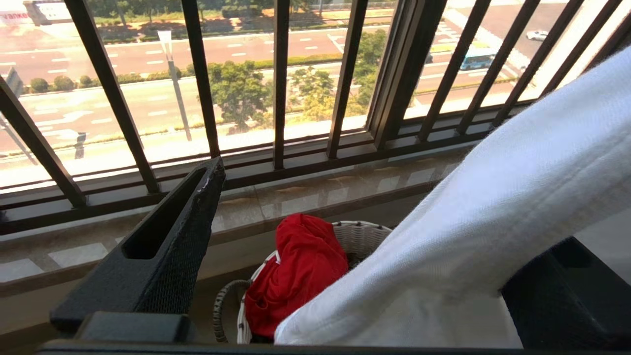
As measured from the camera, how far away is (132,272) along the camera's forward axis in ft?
0.247

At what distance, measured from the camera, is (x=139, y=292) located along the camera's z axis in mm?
71

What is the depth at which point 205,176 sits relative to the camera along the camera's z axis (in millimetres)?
116

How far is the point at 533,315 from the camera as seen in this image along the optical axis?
0.085m
